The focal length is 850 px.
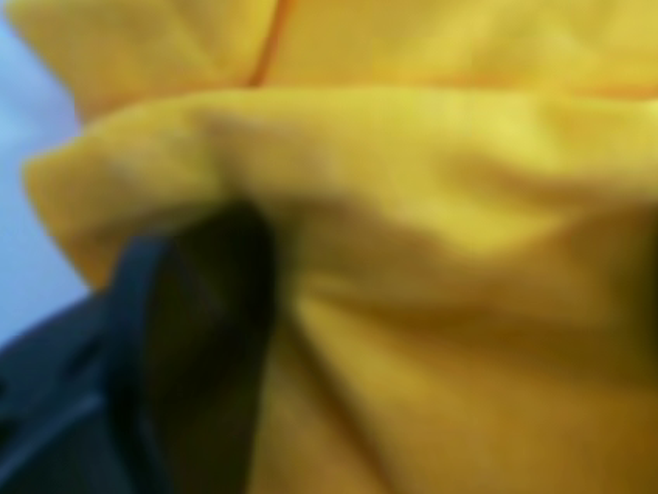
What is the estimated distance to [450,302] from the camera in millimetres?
113

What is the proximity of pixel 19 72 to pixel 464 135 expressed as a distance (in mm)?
68

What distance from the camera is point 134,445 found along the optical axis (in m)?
0.086

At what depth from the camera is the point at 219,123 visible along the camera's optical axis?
111mm

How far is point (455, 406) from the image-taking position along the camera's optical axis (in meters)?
0.112

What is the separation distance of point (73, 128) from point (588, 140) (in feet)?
0.242

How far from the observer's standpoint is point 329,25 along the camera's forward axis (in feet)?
0.379

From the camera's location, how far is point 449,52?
11.2 centimetres

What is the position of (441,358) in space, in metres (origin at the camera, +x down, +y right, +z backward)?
(0.015, 0.016, -0.114)

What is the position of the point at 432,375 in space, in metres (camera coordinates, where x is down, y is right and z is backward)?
(0.017, 0.014, -0.113)

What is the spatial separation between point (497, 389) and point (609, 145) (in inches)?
1.41

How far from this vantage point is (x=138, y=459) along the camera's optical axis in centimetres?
8.7

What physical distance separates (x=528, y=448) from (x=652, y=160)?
42mm

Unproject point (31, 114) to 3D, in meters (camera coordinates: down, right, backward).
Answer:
(-0.019, -0.042, -0.135)

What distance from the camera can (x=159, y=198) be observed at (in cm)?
11.4

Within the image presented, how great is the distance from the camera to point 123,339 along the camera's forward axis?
0.086 m

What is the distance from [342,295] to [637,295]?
0.040 m
